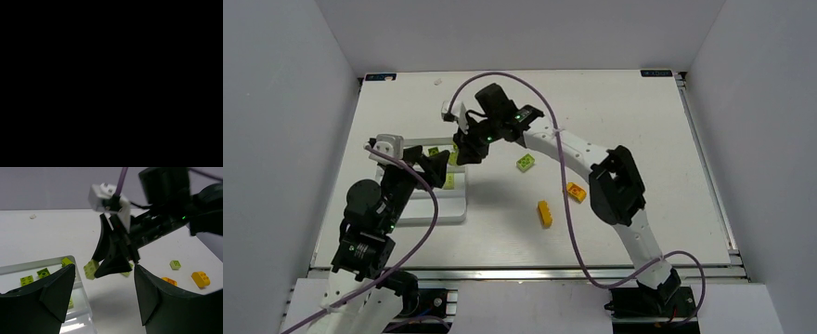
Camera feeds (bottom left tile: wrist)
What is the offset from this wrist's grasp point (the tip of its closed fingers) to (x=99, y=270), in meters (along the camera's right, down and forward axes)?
(-0.014, 0.020, 0.128)

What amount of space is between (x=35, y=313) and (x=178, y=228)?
0.24 m

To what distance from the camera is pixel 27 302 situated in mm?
64

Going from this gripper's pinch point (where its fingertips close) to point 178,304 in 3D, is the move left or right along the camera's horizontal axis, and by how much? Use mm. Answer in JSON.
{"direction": "right", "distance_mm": 33}

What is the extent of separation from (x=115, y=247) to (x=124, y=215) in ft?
0.18

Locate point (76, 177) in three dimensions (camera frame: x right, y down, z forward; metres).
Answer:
(-0.137, -0.311, 0.567)

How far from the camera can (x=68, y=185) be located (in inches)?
22.90

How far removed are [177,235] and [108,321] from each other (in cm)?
58.8

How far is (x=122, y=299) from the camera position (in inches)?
17.36

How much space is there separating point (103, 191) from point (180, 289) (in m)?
0.15

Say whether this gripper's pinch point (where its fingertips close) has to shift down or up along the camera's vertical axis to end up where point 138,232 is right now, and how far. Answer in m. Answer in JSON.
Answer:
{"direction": "up", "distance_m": 0.050}

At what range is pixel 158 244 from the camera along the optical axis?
65.8 cm

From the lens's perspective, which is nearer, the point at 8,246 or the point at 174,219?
the point at 174,219

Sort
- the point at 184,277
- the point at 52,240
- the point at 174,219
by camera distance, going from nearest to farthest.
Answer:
the point at 174,219
the point at 52,240
the point at 184,277

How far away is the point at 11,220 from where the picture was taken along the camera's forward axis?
54.2 cm

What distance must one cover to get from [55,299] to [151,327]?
2.66 inches

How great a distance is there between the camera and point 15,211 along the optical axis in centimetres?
57.8

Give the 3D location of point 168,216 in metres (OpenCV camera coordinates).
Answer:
(0.101, -0.059, 0.229)

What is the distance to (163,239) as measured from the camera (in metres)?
0.69

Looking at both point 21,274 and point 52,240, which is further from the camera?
point 52,240

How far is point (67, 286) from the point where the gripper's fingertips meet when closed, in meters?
0.04

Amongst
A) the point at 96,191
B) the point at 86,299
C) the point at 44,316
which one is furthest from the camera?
the point at 86,299

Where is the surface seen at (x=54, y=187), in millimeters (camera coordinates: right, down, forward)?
(-226, -270, 567)

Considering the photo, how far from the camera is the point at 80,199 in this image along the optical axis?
0.65 m

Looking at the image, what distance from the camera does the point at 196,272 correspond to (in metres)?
0.56

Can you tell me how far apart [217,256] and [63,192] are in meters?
0.86

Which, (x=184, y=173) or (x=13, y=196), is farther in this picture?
(x=13, y=196)
